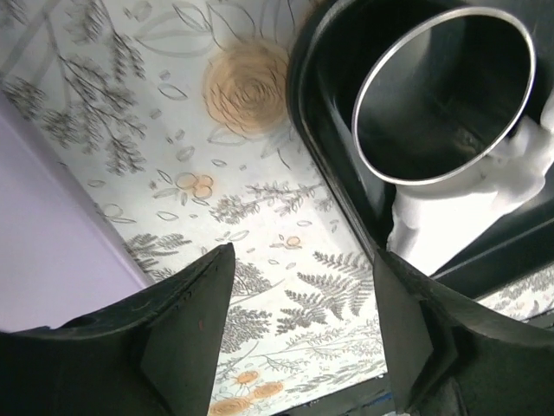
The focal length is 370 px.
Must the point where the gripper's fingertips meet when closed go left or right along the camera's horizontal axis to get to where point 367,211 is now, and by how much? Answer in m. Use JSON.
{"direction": "right", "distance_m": 0.039}

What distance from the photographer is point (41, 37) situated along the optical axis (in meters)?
0.127

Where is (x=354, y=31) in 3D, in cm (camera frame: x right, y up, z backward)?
(2.9, 6.6, -13.8)

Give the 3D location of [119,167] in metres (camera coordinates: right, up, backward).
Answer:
(-0.066, 0.017, -0.163)

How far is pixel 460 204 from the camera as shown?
17.8 centimetres

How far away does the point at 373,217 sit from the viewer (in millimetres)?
207

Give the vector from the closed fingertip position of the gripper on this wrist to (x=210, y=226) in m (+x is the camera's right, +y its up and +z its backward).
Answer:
(-0.045, 0.011, -0.046)

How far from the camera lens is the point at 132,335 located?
0.068 metres

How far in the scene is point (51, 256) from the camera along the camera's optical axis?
0.183 m

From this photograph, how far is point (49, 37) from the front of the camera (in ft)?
0.418

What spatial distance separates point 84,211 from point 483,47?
0.181 metres

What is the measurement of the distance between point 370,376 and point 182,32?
0.360 meters

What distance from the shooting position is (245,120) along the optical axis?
0.159 m

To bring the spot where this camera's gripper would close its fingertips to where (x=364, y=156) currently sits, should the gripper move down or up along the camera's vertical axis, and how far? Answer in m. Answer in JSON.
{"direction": "up", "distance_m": 0.040}

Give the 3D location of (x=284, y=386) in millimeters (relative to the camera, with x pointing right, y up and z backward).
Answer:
(7, -166, -344)

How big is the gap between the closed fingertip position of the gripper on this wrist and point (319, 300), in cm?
12.2

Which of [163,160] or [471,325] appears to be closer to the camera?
[471,325]

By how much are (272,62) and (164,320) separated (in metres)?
0.105

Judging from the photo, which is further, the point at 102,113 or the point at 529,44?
the point at 102,113

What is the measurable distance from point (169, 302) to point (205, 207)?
9.9 centimetres

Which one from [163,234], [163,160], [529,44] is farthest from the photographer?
[163,234]

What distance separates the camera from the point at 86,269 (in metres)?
0.193

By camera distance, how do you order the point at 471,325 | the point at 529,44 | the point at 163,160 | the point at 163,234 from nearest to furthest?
the point at 471,325
the point at 529,44
the point at 163,160
the point at 163,234

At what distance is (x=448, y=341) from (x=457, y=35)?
0.129m

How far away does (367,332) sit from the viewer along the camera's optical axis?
30.7cm

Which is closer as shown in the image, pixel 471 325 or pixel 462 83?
pixel 471 325

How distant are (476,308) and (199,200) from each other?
0.133 meters
